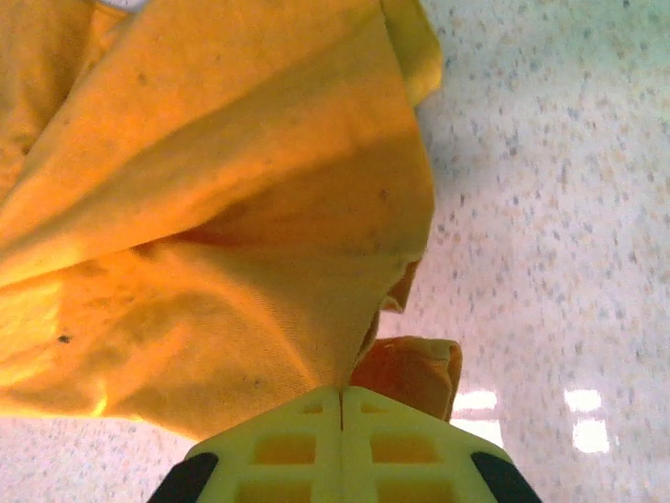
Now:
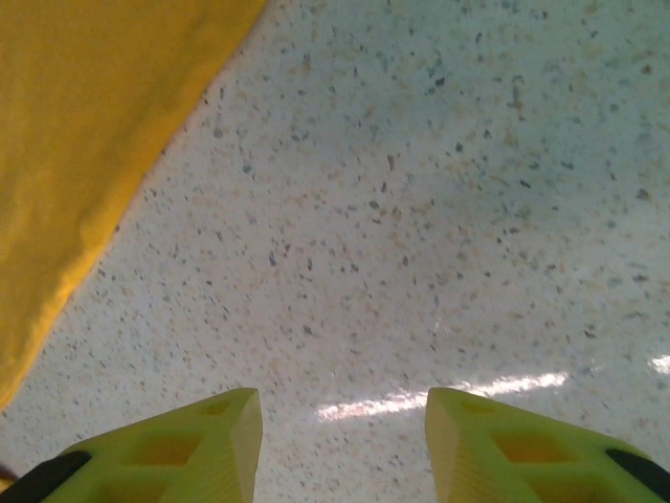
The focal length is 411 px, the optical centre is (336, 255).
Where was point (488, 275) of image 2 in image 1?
[515, 295]
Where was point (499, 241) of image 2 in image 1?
[529, 272]
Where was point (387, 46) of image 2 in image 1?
[481, 117]
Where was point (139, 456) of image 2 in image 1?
on the gripper
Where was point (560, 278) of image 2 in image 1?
[566, 306]
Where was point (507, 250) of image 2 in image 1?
[533, 280]
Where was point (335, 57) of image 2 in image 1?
[439, 114]
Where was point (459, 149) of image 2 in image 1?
[515, 201]
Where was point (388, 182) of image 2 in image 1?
[457, 214]
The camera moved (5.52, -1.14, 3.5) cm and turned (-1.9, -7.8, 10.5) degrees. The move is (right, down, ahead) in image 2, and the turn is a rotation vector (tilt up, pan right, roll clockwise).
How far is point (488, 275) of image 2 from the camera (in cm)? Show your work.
In image 1: (515, 295)
Lens distortion: small
With the camera's turn undone = (515, 295) rotated by (1.9, 7.8, -10.5) degrees = (589, 243)
Shift in x = 589 − 488 = 101 px
Pixels from centre = 589 − 336 = 253 px
Depth = (focal length × move right − pixels from centre × move ahead) / shift = (411 × 5.52 − 253 × 3.5) / 101 = (2268.72 − 885.5) / 101 = 1383.22 / 101 = 13.7 cm
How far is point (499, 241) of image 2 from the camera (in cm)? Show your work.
In image 1: (529, 272)
Lens distortion: small
With the camera's turn undone = (529, 272) rotated by (1.9, 7.8, -10.5) degrees = (601, 216)
Shift in x = 601 − 499 = 102 px
Pixels from centre = 601 − 336 = 265 px
Depth = (focal length × move right − pixels from centre × move ahead) / shift = (411 × 5.52 − 265 × 3.5) / 102 = (2268.72 − 927.5) / 102 = 1341.22 / 102 = 13.1 cm
